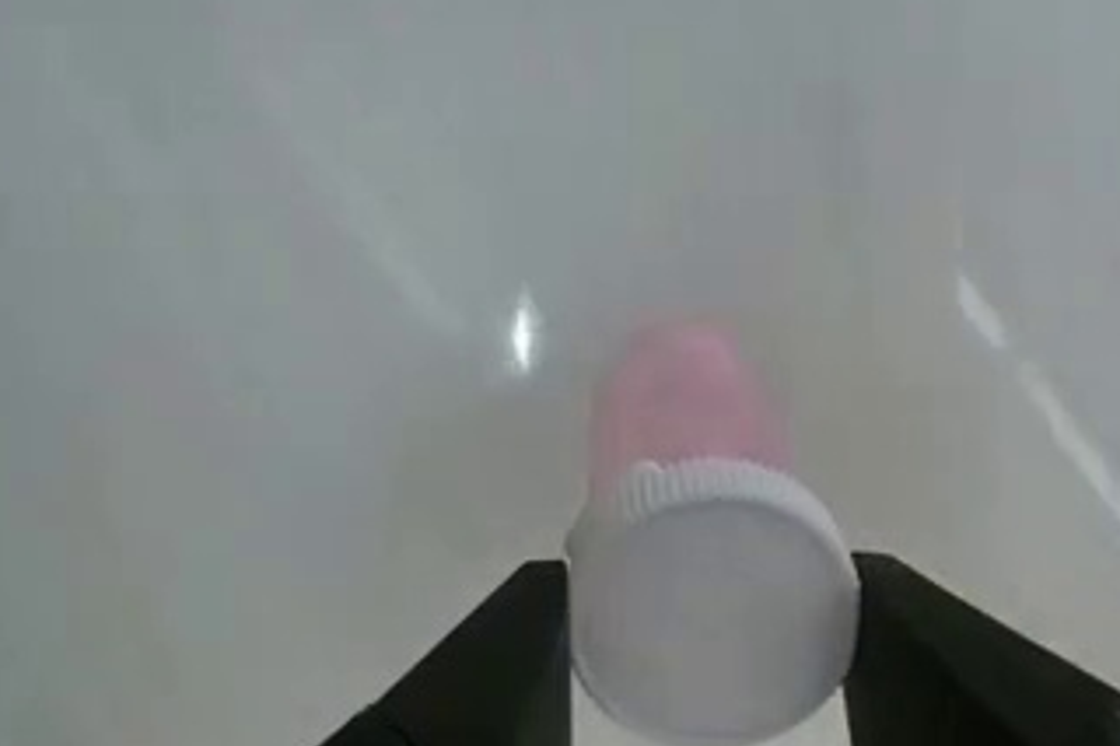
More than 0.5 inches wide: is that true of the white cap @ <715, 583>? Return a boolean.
True
